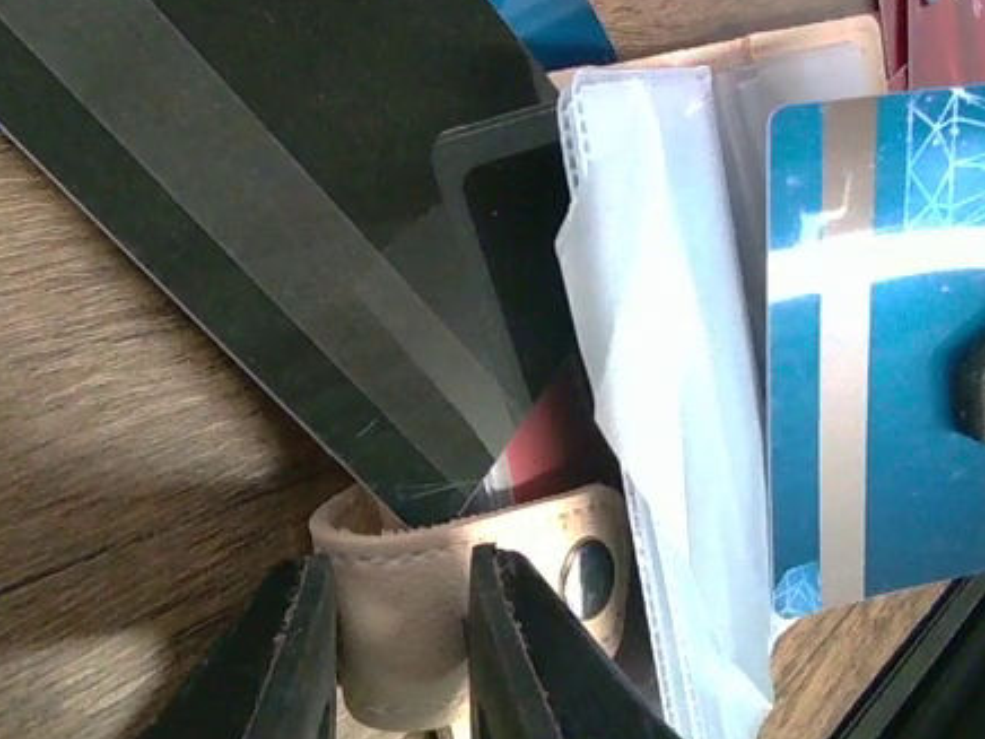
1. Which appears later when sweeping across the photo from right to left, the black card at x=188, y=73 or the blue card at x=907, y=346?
the black card
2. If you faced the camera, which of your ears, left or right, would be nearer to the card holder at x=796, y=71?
left
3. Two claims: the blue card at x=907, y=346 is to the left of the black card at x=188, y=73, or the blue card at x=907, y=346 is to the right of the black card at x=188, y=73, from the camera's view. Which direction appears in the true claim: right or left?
right
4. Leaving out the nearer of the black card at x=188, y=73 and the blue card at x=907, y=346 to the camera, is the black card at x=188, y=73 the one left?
no
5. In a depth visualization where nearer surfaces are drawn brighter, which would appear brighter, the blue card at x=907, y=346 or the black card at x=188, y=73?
the black card
